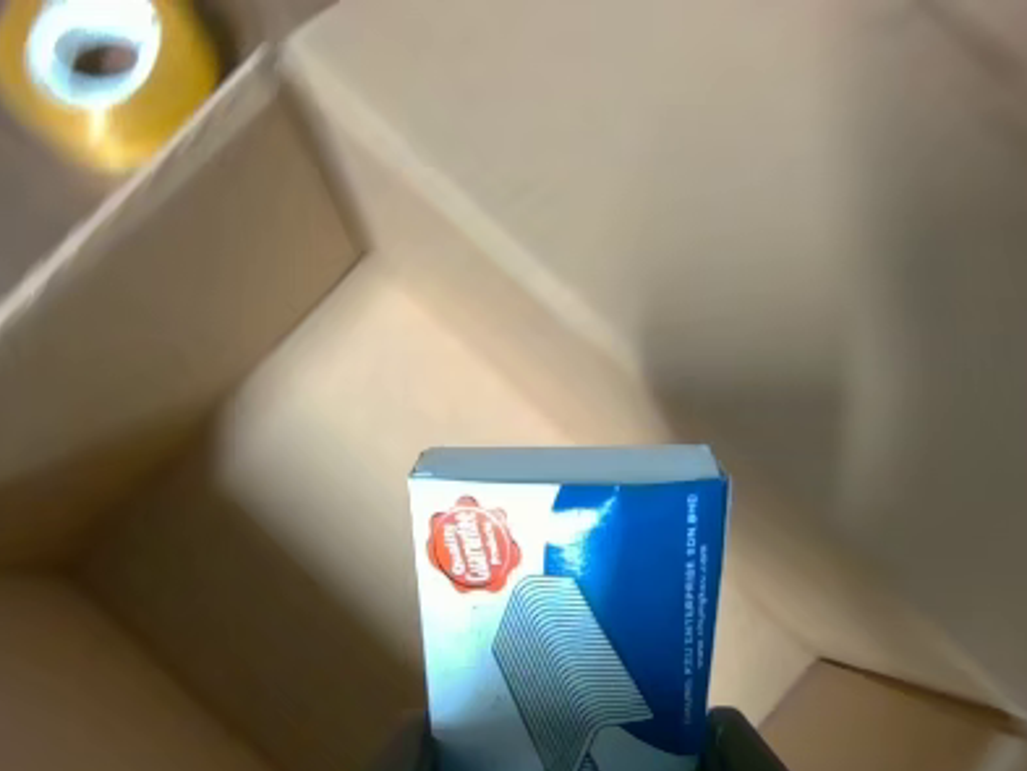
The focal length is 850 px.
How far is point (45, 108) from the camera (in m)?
0.239
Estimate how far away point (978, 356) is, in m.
0.173
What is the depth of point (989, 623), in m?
0.158
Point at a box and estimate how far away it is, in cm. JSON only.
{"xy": [560, 531], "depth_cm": 7.3}
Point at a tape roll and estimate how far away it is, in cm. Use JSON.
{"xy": [108, 69], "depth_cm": 24.8}
